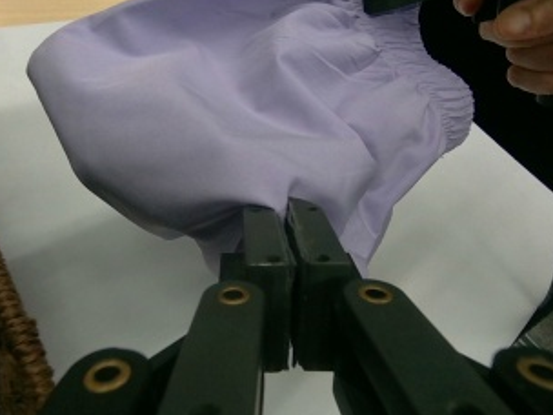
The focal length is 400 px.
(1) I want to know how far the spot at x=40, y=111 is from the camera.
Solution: About 32.1 cm
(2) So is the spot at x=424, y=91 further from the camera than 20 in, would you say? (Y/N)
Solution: N
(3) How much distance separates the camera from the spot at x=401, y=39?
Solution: About 21.9 cm
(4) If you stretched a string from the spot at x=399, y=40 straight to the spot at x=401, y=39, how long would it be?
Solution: About 0.2 cm
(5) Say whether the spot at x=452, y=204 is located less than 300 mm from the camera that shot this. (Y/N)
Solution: N
